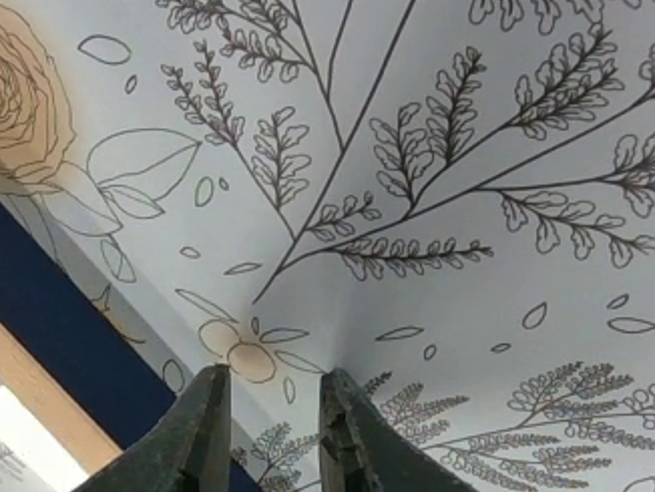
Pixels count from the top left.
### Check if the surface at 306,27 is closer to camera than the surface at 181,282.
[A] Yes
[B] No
A

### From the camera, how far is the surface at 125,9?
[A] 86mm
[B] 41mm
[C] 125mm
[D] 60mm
C

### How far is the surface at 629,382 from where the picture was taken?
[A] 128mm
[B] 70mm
A

